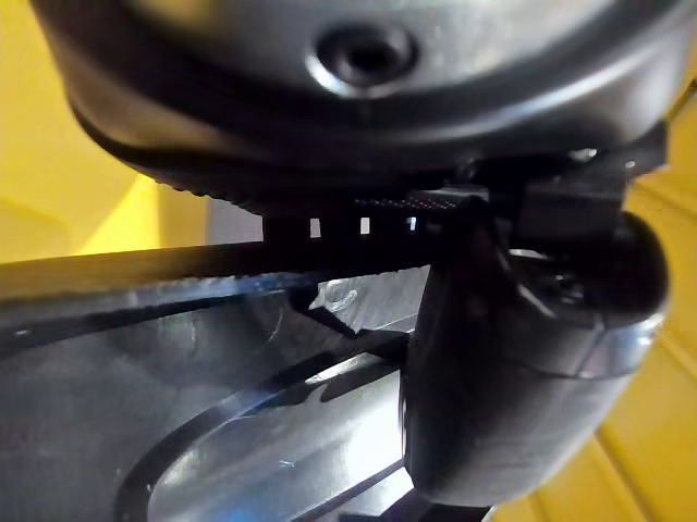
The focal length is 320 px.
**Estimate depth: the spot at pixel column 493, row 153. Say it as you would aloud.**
Fifty-three millimetres.

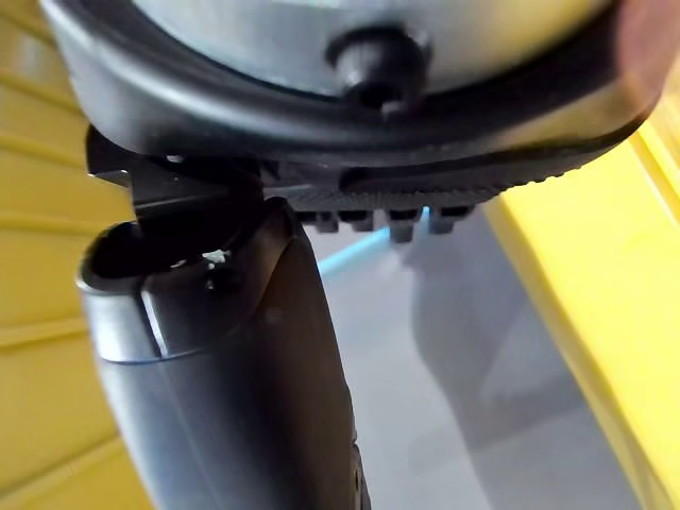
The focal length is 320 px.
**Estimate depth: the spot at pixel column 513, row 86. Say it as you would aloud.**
Forty-nine millimetres.

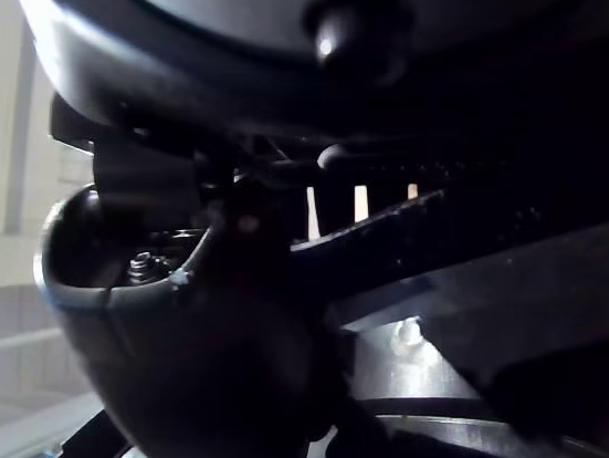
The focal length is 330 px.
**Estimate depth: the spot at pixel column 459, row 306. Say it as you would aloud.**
Sixty-seven millimetres.

